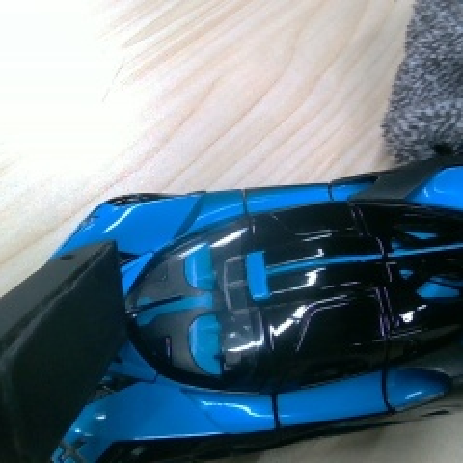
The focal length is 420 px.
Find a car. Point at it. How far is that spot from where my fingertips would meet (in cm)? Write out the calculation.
Where the fingertips would meet: pixel (309, 259), depth ≈ 11.4 cm
Car: pixel (315, 294), depth ≈ 9.0 cm
Ahead = object depth - fingertip depth = 9.0 - 11.4 = -2.4 cm
Right of the fingertips ≈ -0.1 cm
Down from the fingertips ≈ 0.6 cm
Straight-line distance = √(ahead² + right² + down²) = √((-2.4)² + (-0.1)² + 0.6²) = 2.5 cm
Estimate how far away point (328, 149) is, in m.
0.16
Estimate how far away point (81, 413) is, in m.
0.08
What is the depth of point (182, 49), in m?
0.18
